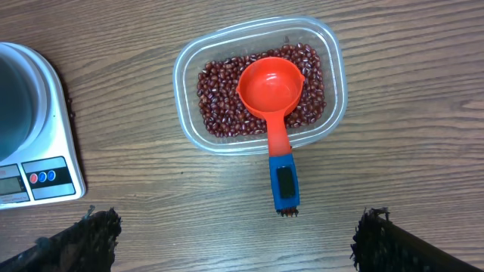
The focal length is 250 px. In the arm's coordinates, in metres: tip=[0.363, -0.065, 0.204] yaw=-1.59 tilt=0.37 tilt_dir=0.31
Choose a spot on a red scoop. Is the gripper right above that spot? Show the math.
Red scoop: at (271, 87)
Where the gripper would land: (262, 150)
Error right in the picture ≈ 0.011 m
Error up in the picture ≈ 0.074 m
Picture right, in the arm's axes = (cos(yaw), sin(yaw)) = (cos(-1.59), sin(-1.59)) = (-0.019, -1.000)
Picture up, in the arm's axes = (-sin(yaw), cos(yaw)) = (1.000, -0.019)
Move = error right × picture right + error up × picture up = 0.011 × (-0.019, -1.000) + 0.074 × (1.000, -0.019) = (0.074, -0.012) m
Target = tip + move = (0.363, -0.065) + (0.074, -0.012) = (0.437, -0.077) m
Length of the move = √(0.074² + (-0.012)²) = 0.075 m
Lined up (within 0.02 m)? 0.075 ≥ 0.02, so no
